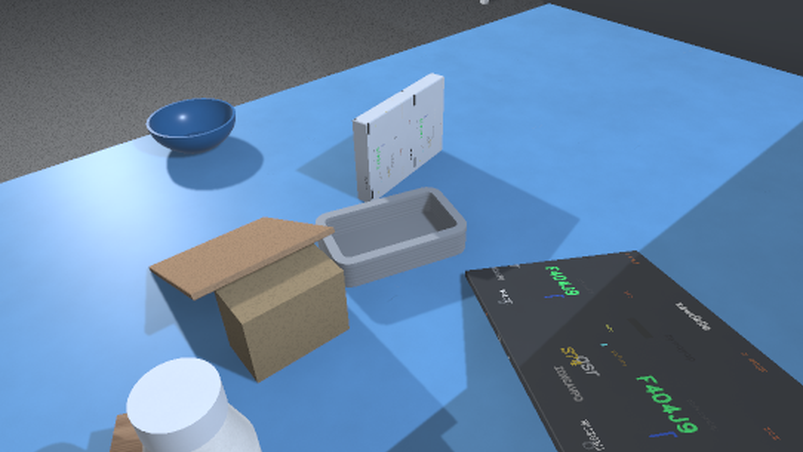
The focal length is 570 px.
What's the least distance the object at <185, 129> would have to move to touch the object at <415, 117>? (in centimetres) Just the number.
15

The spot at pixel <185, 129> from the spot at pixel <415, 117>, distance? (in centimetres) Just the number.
25

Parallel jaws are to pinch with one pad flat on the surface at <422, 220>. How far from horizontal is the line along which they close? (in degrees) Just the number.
88

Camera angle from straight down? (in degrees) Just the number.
52

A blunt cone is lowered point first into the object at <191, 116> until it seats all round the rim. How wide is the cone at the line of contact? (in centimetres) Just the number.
8

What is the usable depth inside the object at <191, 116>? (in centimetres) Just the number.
3

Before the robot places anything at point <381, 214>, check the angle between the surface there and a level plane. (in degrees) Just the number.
89

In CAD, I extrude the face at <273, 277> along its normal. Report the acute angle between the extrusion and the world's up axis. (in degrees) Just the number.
0

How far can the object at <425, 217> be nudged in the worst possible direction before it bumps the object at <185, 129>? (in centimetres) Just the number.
17

